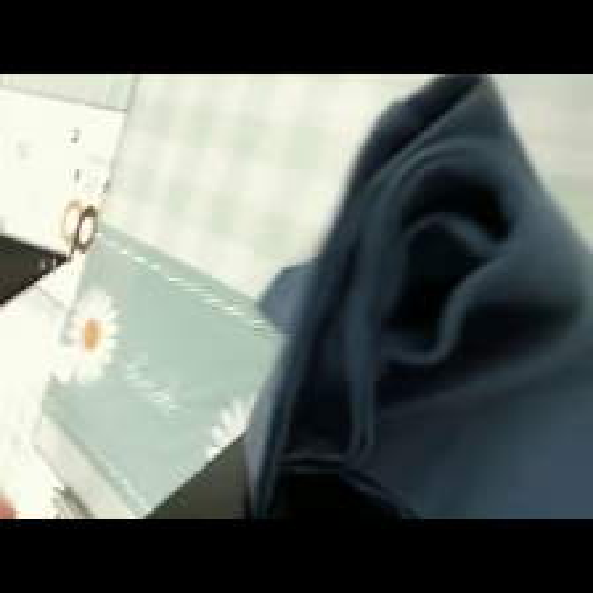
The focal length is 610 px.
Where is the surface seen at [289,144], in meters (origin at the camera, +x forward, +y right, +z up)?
(0.535, 0.029, 0.163)

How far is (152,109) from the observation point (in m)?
0.708

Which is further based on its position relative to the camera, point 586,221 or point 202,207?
point 202,207

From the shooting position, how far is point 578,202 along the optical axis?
0.355 m

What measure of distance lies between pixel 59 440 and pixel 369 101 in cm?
56.2

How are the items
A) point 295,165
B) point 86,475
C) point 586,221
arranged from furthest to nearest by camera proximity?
point 86,475 > point 295,165 > point 586,221

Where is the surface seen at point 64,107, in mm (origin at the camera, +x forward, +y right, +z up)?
(878, -278, 321)

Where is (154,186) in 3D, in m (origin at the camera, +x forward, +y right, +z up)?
(0.688, -0.116, 0.162)

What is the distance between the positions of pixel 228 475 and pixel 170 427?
0.474 metres

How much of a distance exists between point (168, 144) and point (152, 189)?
0.053 metres

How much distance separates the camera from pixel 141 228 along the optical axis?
69.8 centimetres

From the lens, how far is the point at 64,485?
2.489 ft

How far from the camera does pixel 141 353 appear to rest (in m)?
0.672

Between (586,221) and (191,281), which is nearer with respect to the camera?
(586,221)

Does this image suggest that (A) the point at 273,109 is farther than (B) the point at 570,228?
Yes

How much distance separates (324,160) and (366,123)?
0.046 m

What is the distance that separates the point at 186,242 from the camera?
63.3cm

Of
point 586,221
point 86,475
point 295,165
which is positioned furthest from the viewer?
point 86,475

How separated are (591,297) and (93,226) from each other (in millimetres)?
604

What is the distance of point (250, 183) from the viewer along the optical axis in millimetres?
569

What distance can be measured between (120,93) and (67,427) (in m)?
0.428

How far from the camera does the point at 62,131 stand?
876 millimetres

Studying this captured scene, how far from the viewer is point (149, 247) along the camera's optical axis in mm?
682
